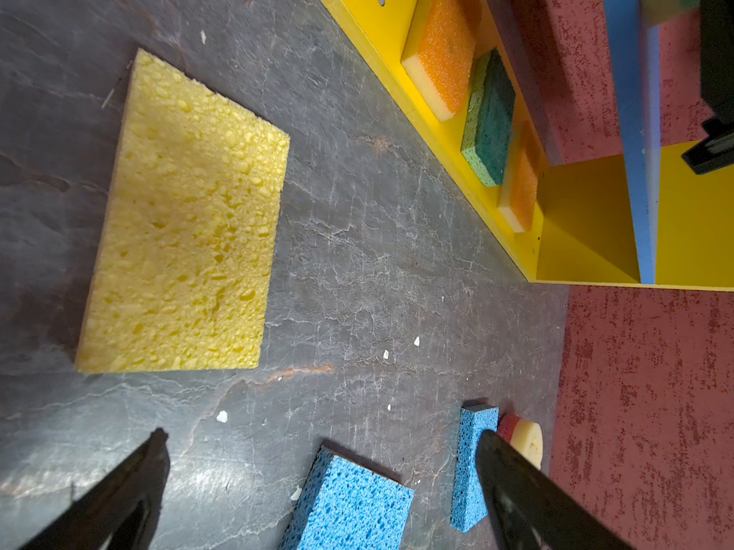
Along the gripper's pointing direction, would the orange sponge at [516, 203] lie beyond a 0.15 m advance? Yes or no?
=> Yes.
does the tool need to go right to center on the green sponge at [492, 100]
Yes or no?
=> Yes.
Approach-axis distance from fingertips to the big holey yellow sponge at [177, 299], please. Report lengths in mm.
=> About 55 mm.
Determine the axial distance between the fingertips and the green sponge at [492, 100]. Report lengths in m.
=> About 0.297 m.
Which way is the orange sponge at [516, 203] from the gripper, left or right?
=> Right.
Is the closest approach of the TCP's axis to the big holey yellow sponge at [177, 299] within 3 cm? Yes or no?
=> No.
